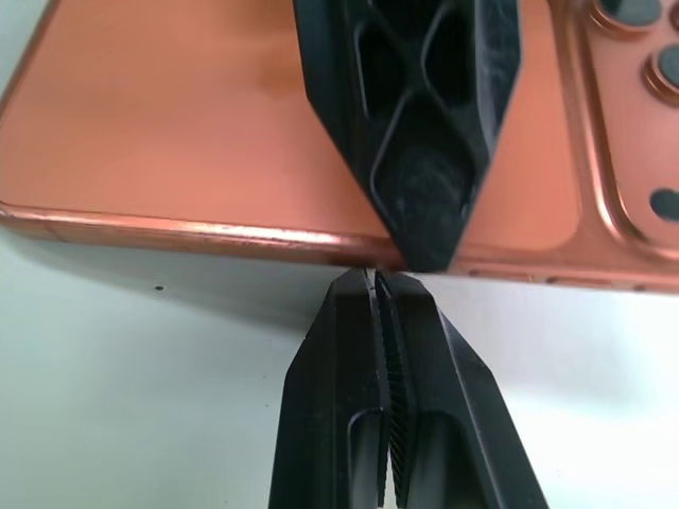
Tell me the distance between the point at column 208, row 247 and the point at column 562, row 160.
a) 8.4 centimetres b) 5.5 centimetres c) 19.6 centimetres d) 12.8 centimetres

a

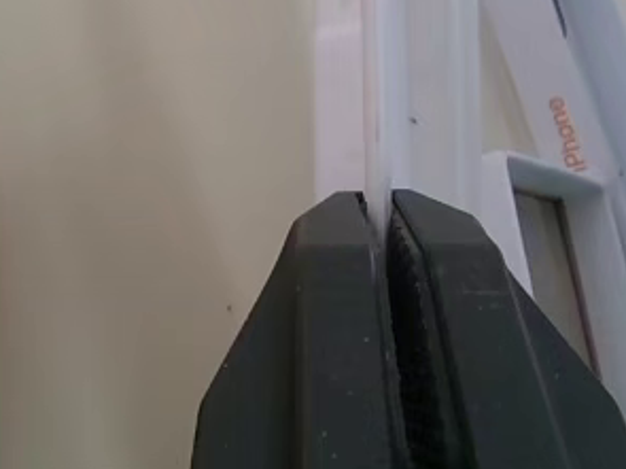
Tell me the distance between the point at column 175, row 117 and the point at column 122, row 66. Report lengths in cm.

1.6 centimetres

